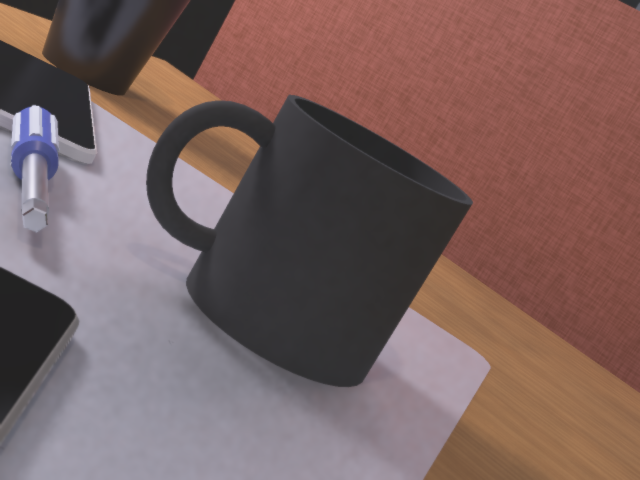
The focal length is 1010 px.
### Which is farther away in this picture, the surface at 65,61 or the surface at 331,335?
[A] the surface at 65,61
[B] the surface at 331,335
A

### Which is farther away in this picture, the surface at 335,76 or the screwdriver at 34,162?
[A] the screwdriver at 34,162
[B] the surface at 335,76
B

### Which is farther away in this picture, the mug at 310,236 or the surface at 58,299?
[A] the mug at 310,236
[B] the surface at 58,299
A

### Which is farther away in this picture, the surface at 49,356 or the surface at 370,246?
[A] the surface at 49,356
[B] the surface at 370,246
B

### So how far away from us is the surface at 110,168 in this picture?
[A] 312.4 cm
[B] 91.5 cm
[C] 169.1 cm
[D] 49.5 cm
D

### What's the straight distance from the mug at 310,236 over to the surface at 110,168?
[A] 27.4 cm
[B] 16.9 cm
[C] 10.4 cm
B

